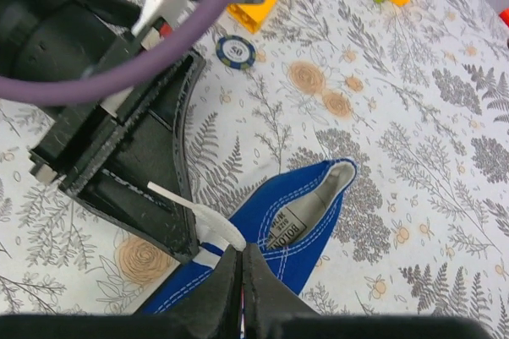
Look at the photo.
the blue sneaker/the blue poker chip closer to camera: blue sneaker
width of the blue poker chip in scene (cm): 3.8
